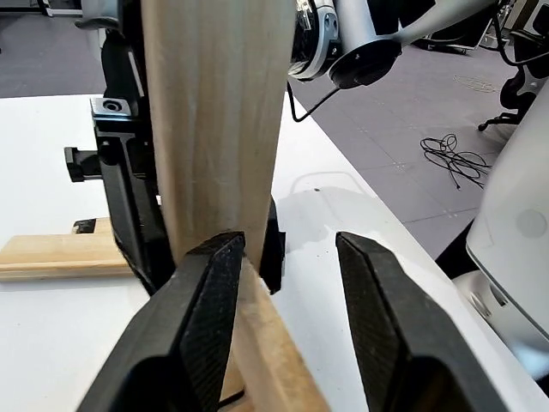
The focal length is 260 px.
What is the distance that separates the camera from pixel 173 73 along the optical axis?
0.082 metres

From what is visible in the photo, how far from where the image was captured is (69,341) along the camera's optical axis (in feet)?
0.624

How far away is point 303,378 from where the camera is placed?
0.247 ft

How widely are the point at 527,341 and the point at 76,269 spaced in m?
0.404

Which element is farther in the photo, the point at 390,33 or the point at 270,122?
the point at 390,33

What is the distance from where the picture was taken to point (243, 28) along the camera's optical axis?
0.083 metres

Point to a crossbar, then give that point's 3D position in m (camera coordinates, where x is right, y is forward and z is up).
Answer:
[270,361], at (-0.003, 0.078, -0.042)

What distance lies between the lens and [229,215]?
0.351 ft

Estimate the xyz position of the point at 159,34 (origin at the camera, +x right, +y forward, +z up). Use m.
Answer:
(-0.036, 0.077, 0.056)

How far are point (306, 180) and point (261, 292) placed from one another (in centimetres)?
28.0

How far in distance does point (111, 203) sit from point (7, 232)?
24.5 centimetres

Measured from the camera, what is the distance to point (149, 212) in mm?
104

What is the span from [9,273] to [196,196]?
0.226 meters

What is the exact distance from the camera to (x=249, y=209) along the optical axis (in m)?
0.110

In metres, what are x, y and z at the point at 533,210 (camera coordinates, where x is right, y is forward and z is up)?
(0.208, 0.214, 0.009)

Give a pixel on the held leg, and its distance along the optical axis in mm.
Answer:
(215, 120), 91 mm

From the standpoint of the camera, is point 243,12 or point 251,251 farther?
point 251,251

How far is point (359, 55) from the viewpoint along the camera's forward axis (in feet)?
0.892

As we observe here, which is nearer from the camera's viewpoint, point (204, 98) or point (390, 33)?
point (204, 98)
